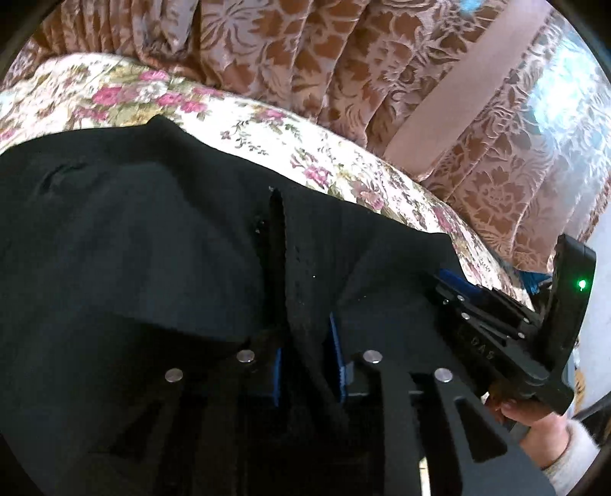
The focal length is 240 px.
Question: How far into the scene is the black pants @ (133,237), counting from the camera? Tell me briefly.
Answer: Roughly 0.10 m from the viewpoint.

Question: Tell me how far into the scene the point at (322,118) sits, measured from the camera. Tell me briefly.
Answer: I'd estimate 0.39 m.

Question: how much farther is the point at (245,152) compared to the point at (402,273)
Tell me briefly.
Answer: Depth difference is 0.03 m.

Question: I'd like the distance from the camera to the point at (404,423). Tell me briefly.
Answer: About 0.04 m from the camera.

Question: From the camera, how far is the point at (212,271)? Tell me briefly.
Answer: Close to 0.11 m.

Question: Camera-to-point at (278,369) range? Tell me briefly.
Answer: Close to 0.07 m.

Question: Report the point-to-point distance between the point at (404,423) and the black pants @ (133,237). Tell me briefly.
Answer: approx 0.14 m

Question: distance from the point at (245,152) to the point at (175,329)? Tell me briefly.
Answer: I get 0.18 m.

